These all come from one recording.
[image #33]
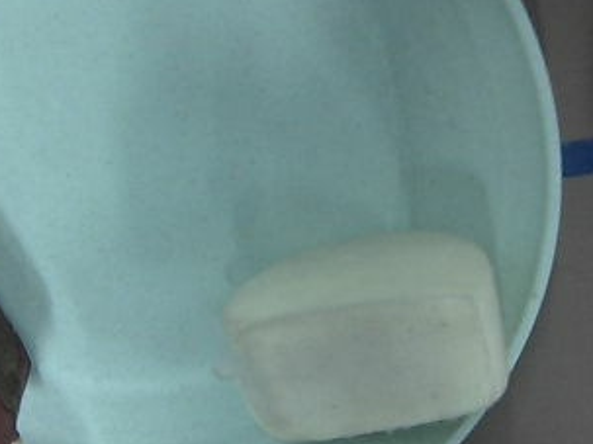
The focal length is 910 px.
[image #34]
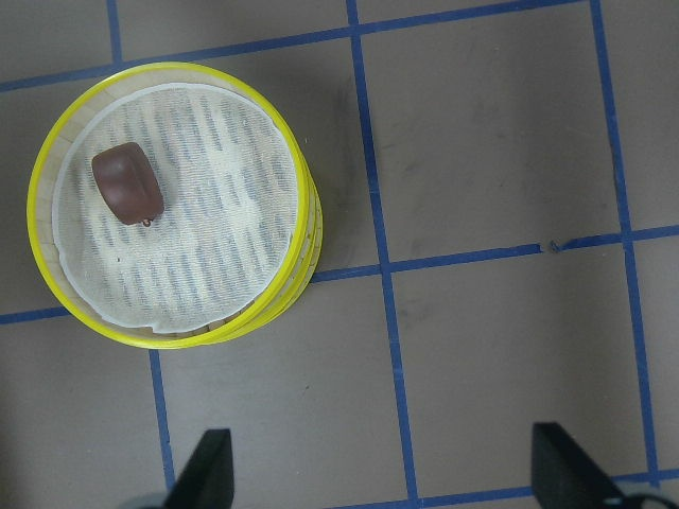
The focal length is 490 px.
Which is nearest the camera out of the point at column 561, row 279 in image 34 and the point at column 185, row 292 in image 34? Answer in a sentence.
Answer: Comparing the point at column 561, row 279 in image 34 with the point at column 185, row 292 in image 34, the nearer to the camera is the point at column 185, row 292 in image 34.
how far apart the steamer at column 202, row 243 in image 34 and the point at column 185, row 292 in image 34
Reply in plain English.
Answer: Straight-line distance, the steamer at column 202, row 243 in image 34 to the point at column 185, row 292 in image 34: 4.3 cm.
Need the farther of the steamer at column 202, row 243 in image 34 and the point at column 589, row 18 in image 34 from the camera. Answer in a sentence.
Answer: Ranking the steamer at column 202, row 243 in image 34 and the point at column 589, row 18 in image 34 by depth, the farther comes out as the point at column 589, row 18 in image 34.
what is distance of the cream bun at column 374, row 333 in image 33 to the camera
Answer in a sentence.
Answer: The camera depth at the cream bun at column 374, row 333 in image 33 is 19.8 cm.
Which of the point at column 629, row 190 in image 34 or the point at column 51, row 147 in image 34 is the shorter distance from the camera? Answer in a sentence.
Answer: Of the point at column 629, row 190 in image 34 and the point at column 51, row 147 in image 34, nearest the camera position is the point at column 51, row 147 in image 34.
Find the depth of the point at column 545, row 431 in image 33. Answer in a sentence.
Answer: The image puts the point at column 545, row 431 in image 33 at a depth of 26.0 cm.
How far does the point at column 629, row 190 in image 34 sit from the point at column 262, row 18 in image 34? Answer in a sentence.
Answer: The real-world distance between the point at column 262, row 18 in image 34 and the point at column 629, row 190 in image 34 is approximately 40.0 cm.
